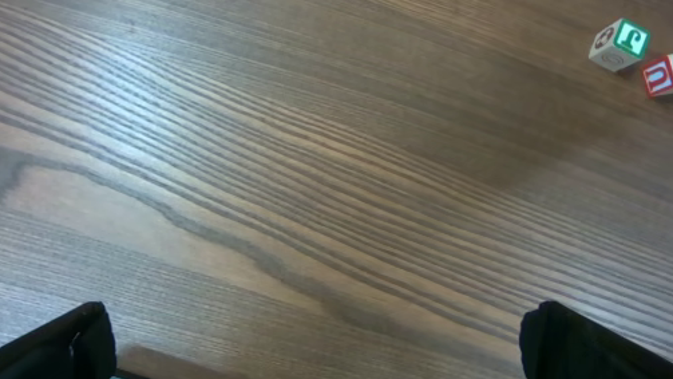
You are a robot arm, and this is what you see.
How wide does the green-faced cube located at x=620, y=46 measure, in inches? Approximately 1.6 inches.
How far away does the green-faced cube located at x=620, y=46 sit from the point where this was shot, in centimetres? Approximately 37.5 centimetres.
